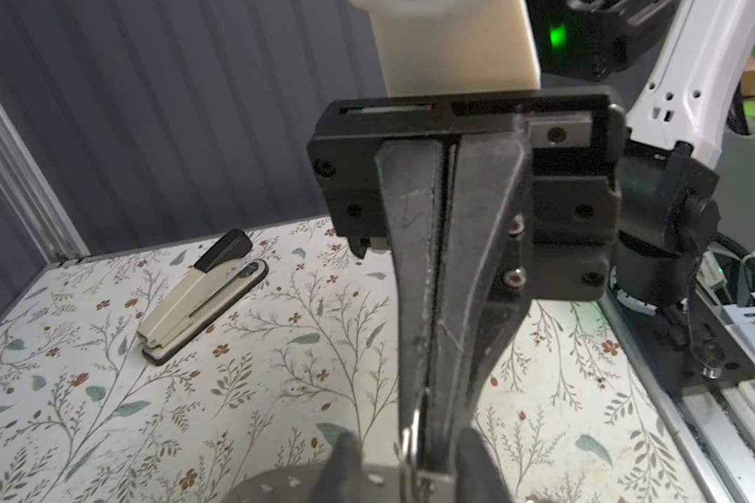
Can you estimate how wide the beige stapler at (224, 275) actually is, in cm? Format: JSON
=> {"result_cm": 5.5}
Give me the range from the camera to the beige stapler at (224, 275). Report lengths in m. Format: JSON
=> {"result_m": 0.541}
